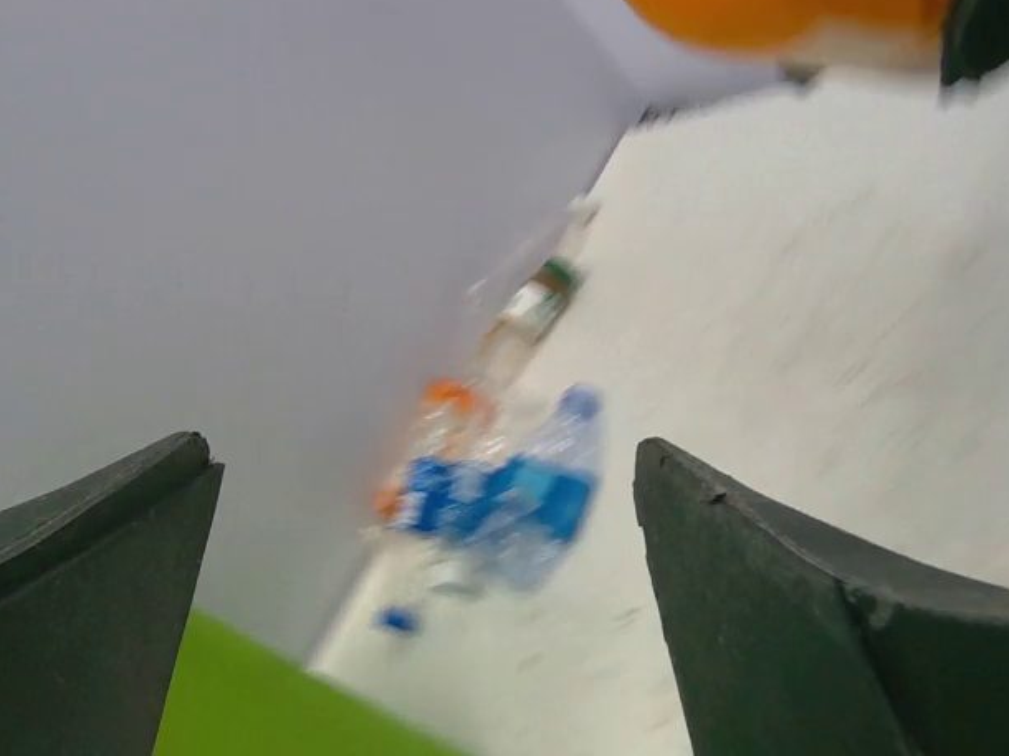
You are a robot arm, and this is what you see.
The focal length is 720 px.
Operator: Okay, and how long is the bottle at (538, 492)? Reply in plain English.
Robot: Judging from the image, the bottle at (538, 492) is about 17.7 cm long.
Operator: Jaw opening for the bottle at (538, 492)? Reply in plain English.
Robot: In reality, the bottle at (538, 492) is 8.3 cm wide.
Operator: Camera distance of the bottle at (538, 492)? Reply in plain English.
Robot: The z-distance from the camera to the bottle at (538, 492) is 63.7 cm.
